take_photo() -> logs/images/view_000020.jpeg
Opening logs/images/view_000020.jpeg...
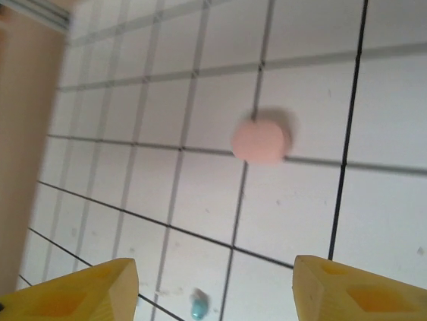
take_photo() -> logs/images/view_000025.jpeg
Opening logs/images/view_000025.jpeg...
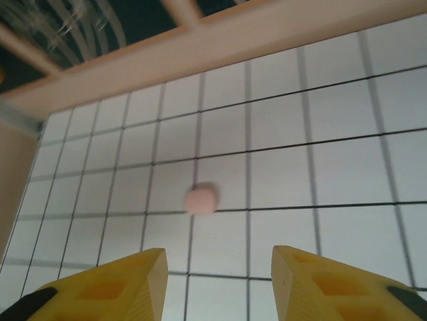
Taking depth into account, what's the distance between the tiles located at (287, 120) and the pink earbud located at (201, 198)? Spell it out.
nineteen centimetres
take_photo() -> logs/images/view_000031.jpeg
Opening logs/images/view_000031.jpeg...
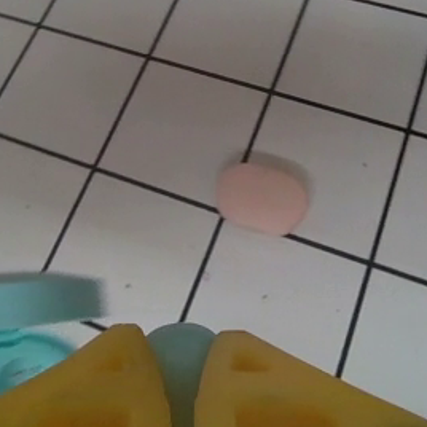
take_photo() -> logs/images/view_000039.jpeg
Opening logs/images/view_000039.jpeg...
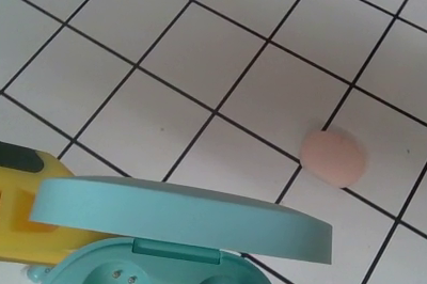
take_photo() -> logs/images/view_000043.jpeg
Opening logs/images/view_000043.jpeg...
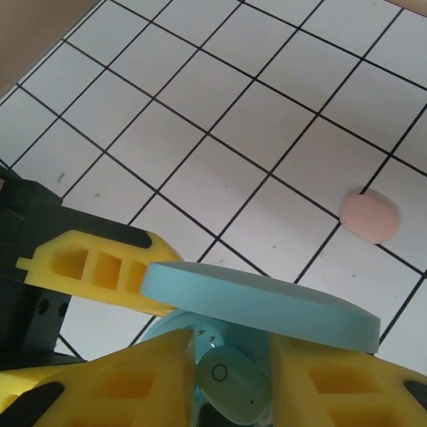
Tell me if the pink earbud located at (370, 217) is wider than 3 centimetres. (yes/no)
yes
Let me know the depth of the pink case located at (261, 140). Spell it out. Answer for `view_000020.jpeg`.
twenty-nine centimetres
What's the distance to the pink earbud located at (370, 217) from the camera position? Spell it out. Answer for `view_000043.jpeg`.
thirty-seven centimetres
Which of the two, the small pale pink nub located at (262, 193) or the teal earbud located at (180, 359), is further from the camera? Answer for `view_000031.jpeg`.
the small pale pink nub
